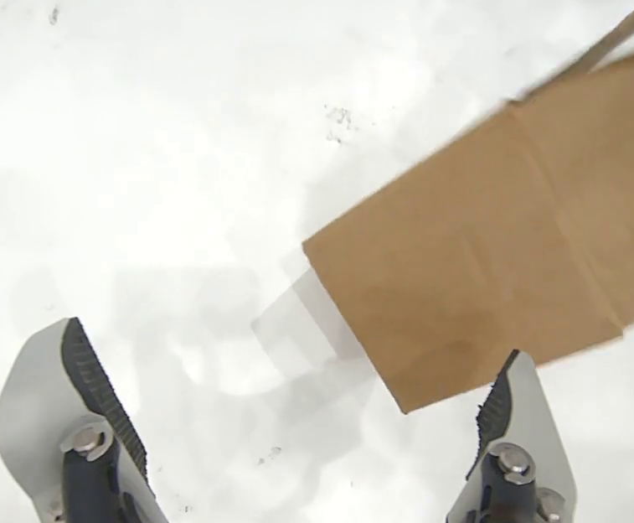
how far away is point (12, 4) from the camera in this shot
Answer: 22.6cm.
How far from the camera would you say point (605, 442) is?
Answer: 23.3cm.
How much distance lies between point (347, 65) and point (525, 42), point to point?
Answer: 14.0cm.
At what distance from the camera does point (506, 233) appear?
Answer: 12.5cm.
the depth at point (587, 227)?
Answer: 12.1cm.
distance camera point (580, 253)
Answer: 12.1cm.
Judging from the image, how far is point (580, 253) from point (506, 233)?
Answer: 2.2cm.
